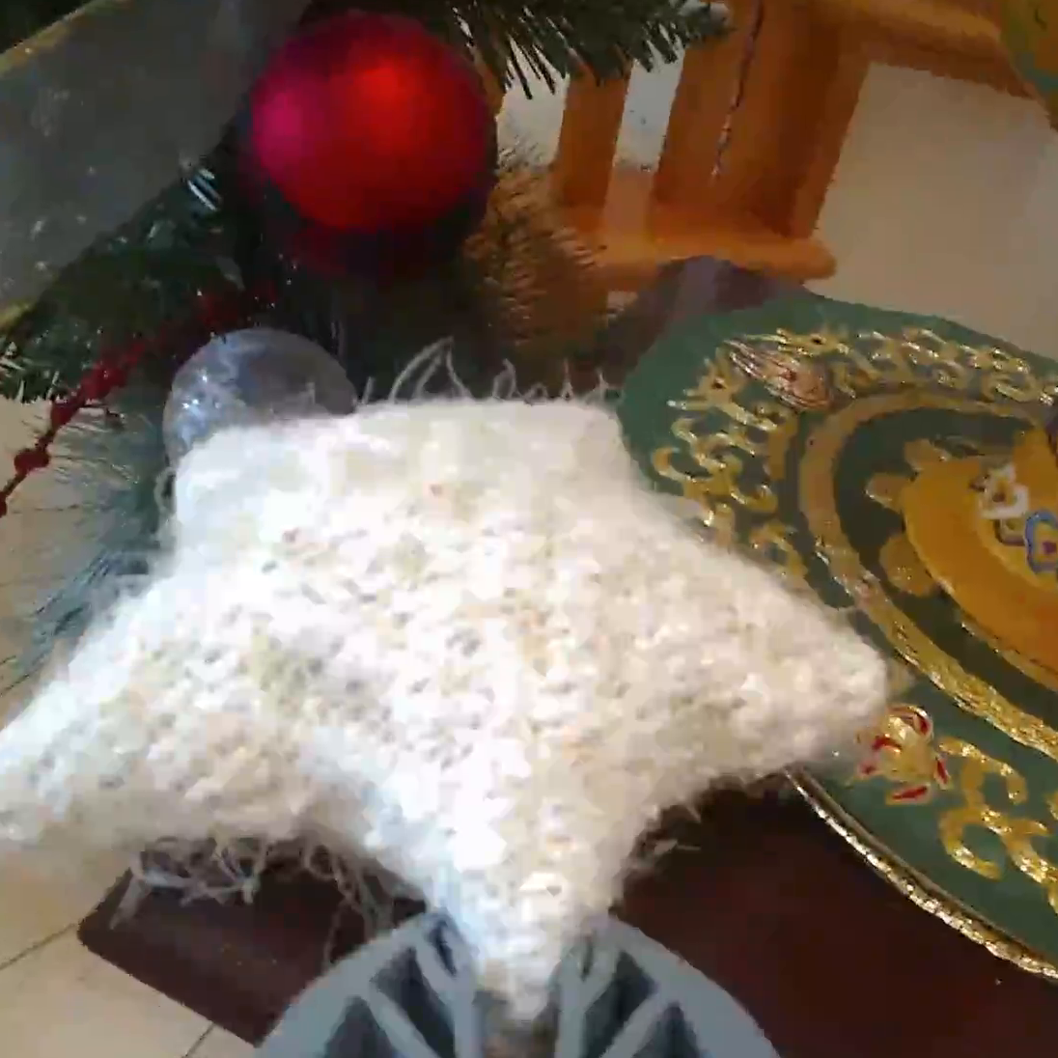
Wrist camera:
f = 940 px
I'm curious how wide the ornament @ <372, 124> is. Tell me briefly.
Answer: It's about 7.2 centimetres across.
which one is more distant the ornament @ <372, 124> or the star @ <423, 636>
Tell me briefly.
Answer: The ornament lies farther out.
